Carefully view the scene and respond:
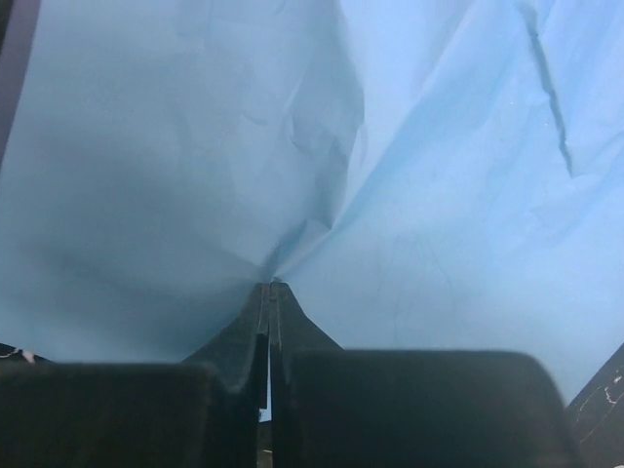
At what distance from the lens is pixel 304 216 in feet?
0.50

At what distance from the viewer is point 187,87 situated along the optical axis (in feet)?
0.42

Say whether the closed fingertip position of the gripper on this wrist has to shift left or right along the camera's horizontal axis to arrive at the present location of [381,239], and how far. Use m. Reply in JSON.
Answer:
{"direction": "right", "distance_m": 0.047}

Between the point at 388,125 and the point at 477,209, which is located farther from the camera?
the point at 477,209

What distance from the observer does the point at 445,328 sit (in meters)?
0.19

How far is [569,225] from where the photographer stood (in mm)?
183

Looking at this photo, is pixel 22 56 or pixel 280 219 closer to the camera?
pixel 22 56

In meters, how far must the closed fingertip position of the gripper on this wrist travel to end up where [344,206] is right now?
0.04

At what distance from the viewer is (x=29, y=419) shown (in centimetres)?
2.9

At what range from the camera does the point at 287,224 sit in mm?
152

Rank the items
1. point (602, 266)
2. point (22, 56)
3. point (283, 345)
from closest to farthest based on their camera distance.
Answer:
point (283, 345) → point (22, 56) → point (602, 266)

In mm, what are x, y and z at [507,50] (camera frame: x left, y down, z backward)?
(-65, -62, -147)

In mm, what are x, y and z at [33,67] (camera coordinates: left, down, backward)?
(80, -48, -114)

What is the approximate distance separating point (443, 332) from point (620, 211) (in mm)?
89

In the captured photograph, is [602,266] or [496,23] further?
[602,266]

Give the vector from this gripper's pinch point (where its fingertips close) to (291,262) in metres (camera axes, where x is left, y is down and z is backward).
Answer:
(-0.012, -0.008, -0.011)

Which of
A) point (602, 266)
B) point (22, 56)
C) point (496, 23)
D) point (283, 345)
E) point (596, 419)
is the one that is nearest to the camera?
point (283, 345)

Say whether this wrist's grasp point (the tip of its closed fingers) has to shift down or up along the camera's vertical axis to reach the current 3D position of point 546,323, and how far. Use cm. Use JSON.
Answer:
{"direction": "down", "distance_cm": 2.2}

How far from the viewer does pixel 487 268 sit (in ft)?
0.59

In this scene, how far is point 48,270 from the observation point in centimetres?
13.7

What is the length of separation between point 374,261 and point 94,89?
0.11m

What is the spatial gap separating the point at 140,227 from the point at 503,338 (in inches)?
6.51

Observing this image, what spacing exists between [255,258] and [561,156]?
12.3 centimetres

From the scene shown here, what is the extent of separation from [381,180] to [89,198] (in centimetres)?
10.0

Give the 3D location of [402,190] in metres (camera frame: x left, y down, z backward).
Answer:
(-0.032, -0.016, -0.157)

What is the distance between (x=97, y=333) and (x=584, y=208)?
0.20 m

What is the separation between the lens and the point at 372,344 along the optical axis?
0.599 feet
